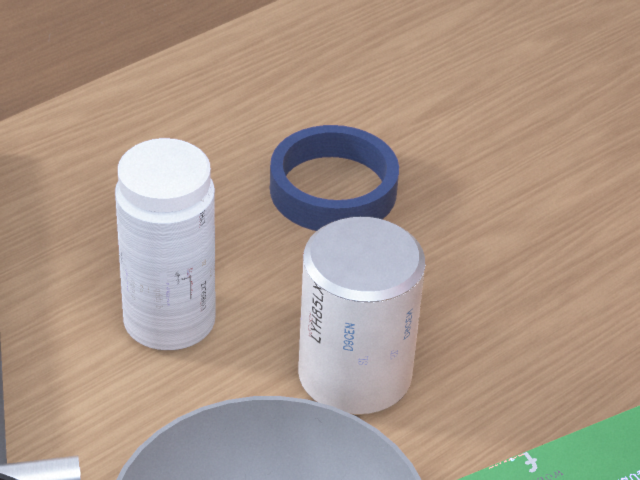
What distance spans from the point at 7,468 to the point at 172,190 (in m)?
0.191

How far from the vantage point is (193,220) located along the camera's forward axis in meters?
0.957

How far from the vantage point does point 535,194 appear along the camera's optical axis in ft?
3.820

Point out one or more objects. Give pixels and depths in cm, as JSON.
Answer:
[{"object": "can", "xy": [360, 314], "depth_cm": 93.3}]

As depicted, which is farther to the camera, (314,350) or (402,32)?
(402,32)

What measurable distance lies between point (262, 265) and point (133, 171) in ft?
0.563

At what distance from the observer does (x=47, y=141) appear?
1.187 metres

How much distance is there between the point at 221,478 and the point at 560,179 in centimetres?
38.5

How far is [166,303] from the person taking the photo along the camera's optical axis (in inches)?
39.25

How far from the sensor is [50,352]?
3.375 ft

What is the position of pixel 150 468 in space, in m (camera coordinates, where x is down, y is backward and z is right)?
(0.134, -0.918, -0.099)

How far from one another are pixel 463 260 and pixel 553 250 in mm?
67

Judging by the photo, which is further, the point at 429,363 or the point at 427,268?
the point at 427,268

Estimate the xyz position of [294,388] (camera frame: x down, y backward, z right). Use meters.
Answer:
(0.096, -1.014, -0.016)

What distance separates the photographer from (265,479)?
94.7 cm

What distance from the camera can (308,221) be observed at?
3.680 ft

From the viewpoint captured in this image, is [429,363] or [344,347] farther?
[429,363]

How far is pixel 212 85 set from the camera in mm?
1246
